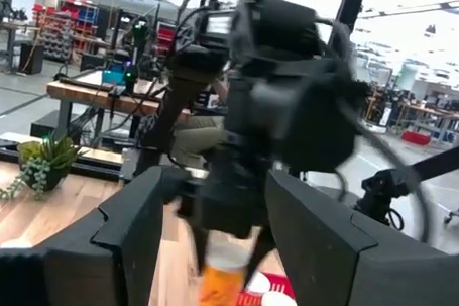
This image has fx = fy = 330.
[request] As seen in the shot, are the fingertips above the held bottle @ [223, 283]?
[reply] yes
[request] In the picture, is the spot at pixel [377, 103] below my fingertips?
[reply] no
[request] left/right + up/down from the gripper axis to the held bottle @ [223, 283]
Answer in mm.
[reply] right: 23 millimeters and down: 200 millimeters
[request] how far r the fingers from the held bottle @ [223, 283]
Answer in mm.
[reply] approx. 254 millimeters
